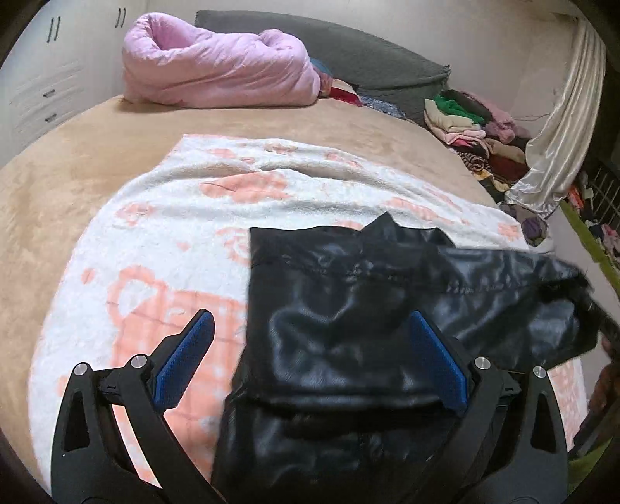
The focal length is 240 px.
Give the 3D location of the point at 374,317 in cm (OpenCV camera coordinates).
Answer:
(5.8, 6.2, 20.6)

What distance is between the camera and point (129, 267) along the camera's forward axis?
21.3 centimetres

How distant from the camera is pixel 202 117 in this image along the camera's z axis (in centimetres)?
60.2

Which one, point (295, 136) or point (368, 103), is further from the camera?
point (368, 103)

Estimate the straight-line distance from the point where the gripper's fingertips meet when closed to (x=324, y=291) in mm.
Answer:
84

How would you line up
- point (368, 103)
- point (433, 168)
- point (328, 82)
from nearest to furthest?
point (433, 168) → point (328, 82) → point (368, 103)

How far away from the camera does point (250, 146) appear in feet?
1.527

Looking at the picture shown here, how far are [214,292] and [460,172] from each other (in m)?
1.086

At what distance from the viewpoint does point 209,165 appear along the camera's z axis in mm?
357

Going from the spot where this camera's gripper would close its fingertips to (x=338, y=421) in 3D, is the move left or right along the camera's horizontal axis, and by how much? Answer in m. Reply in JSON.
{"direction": "right", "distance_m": 0.022}

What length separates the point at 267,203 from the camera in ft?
1.133

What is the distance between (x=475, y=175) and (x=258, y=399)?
5.779ft

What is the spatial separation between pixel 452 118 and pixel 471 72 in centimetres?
85.9

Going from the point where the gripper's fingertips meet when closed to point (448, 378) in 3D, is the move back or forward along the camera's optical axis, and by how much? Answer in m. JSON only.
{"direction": "back", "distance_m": 0.064}

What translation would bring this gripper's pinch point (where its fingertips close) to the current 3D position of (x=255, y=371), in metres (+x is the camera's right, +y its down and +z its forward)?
(-0.041, 0.058, 0.031)

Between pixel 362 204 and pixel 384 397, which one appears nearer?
pixel 384 397

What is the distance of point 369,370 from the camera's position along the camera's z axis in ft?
0.561

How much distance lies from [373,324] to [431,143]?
131.4cm

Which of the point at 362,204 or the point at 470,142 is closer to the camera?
the point at 362,204

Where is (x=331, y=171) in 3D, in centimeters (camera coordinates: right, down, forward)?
(4.1, -15.0, 44.7)

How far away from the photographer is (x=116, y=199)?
27.2cm

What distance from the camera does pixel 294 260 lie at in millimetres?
230

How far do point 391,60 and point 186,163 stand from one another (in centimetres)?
187.3

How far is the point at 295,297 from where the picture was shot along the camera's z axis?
20.3 cm

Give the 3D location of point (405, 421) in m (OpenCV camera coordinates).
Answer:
(0.082, 0.150, 0.156)

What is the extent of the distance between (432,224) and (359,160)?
0.234 meters

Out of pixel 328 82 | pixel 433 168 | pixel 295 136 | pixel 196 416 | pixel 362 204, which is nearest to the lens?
pixel 196 416
